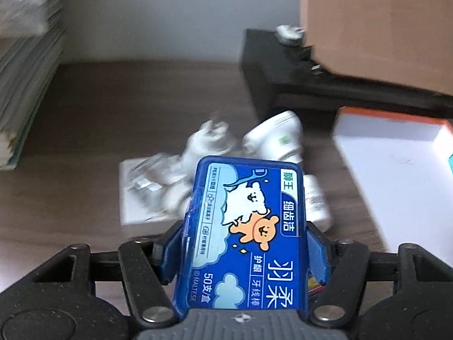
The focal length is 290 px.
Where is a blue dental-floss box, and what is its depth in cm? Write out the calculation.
Pixel: (245, 226)
Edge pixels: (182, 236), (306, 240)
Size in the image = √((306 − 182)² + (240 − 236)²) = 124 px
Real size ≈ 5.6 cm
Depth = focal length × real size / size in the image = 290 × 5.6 / 124 = 13.1 cm
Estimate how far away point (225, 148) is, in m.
0.272
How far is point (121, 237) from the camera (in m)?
0.242
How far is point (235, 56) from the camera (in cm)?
52.8
